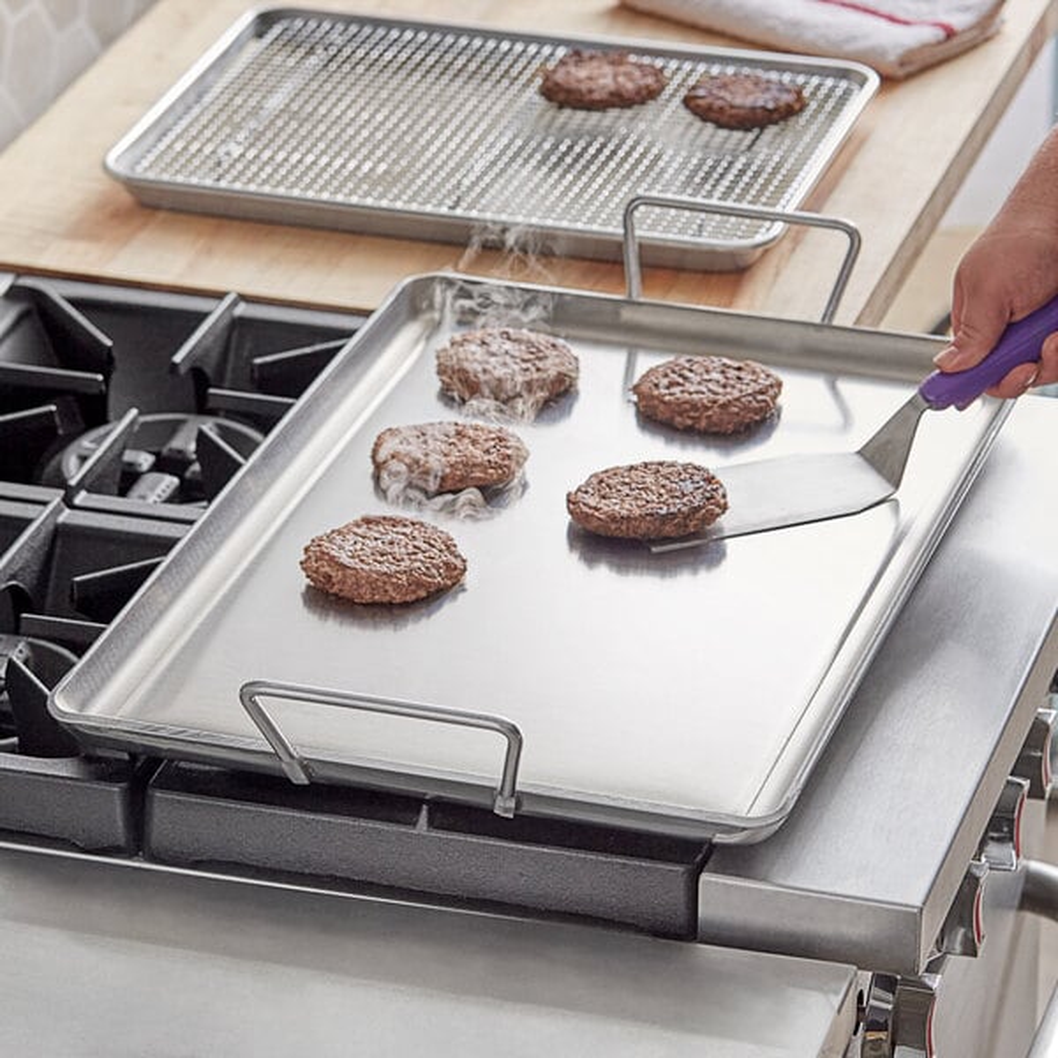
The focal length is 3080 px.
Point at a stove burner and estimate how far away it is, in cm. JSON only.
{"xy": [164, 457], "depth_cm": 194.6}
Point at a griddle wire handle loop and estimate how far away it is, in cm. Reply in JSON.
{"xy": [387, 707], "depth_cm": 148.5}
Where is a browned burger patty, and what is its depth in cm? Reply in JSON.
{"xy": [383, 561], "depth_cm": 168.8}
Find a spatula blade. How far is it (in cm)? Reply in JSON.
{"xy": [790, 494], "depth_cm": 177.9}
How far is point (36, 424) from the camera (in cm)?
193.5
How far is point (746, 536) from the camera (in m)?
1.747
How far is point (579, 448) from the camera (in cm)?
184.7
